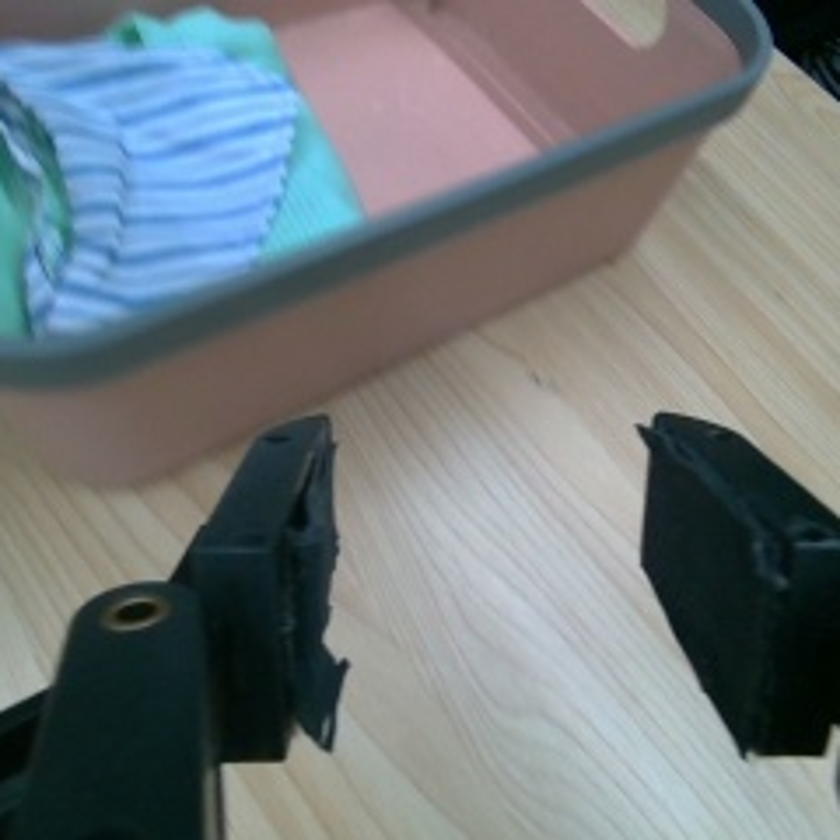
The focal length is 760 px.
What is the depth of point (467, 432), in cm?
26.0
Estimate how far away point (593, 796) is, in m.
0.210
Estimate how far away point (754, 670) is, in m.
0.074
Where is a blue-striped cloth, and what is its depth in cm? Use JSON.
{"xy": [145, 131], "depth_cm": 26.2}
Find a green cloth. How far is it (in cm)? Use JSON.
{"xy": [320, 211], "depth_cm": 25.1}
